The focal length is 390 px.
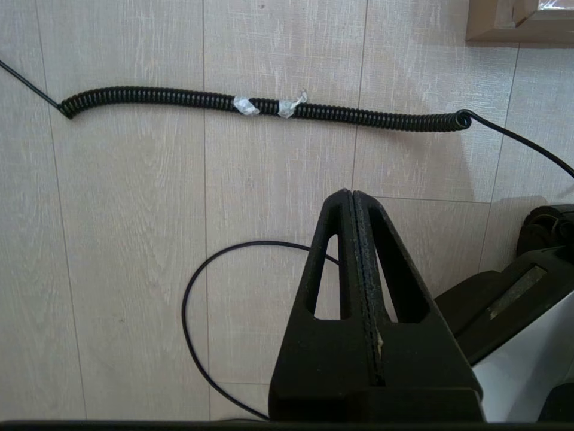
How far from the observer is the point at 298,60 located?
1.635ft

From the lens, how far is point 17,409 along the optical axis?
0.669 metres

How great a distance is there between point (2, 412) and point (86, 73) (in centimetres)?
57.5

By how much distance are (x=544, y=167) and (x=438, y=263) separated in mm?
197

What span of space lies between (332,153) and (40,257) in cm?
45.1

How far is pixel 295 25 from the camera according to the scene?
488mm

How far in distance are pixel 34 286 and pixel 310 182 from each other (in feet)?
1.451

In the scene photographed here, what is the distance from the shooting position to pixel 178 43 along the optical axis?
1.654 feet

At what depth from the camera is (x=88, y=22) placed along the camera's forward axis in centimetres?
50.6

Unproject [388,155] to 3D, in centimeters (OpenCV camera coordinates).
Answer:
(13.8, -8.2, 51.7)

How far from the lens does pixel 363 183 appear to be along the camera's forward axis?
529 millimetres

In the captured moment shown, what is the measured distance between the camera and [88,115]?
535 mm

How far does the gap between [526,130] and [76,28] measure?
601 millimetres

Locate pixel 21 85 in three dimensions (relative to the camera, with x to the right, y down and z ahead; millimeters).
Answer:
(-346, -169, 533)

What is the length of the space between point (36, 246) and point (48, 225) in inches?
1.52

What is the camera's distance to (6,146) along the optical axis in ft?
1.816

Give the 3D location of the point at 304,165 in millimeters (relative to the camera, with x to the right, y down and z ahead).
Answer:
(24, -68, 529)

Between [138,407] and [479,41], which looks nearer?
[479,41]

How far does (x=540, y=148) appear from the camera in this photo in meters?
0.497
